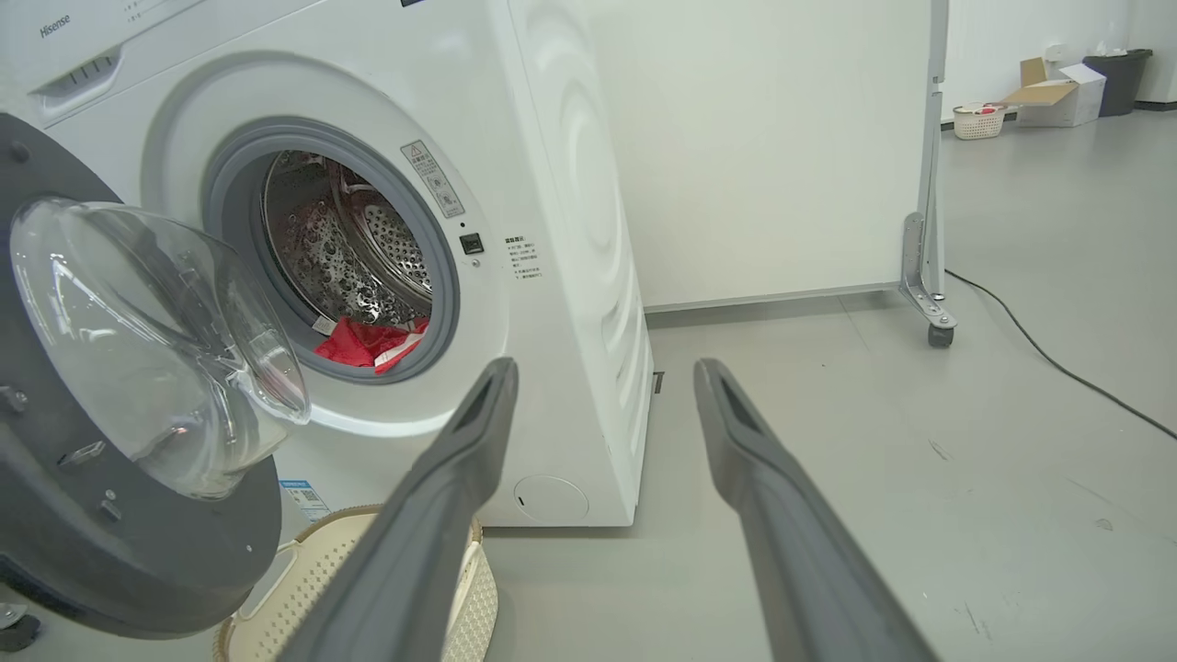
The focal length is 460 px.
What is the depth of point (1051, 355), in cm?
68.5
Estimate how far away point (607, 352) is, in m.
0.560
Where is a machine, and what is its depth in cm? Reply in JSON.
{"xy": [365, 134], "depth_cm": 40.9}
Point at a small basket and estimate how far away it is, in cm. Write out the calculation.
Position in the image: (975, 127)
Opposite edges: (954, 122), (1003, 122)
Apparent span = 1003 - 954 = 49 px
Actual span: about 19.2 cm
Depth = focal length * actual span / apparent span = 460 * 19.2 / 49 = 180.2 cm
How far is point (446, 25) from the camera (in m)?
0.346
